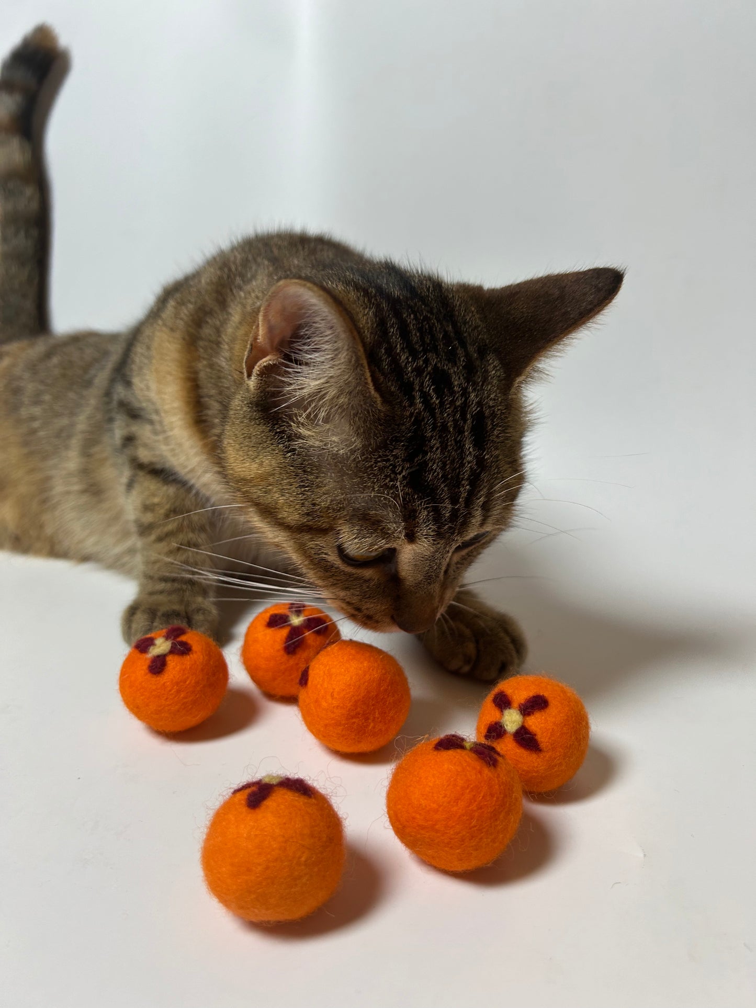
Determine whether the spot at pixel 417,656 or the spot at pixel 295,304 is closer to the camera. Use a full sentence.
=> Out of the spot at pixel 417,656 and the spot at pixel 295,304, closest to the camera is the spot at pixel 295,304.
how far is the orange felt ball at 273,850 from the spot at pixel 257,703 in real life
Use a full sentence.
=> Going straight from the spot at pixel 257,703 to the orange felt ball at 273,850 covers 0.095 m.
Quick one: depth of the orange felt ball at 273,850? Use a full sentence.
=> The distance from the camera to the orange felt ball at 273,850 is 0.276 m.
Give the depth of the spot at pixel 429,524 relative to the camera. Use a full sentence.
=> The spot at pixel 429,524 lies at roughly 0.326 m from the camera.
